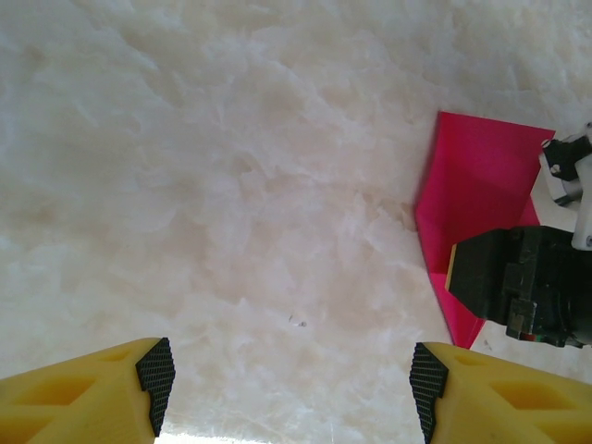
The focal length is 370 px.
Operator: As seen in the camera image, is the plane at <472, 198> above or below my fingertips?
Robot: above
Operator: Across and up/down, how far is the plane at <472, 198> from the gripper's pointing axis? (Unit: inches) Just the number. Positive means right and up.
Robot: [5.8, -1.5]
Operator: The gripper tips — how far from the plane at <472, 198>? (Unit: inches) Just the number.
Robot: 10.1
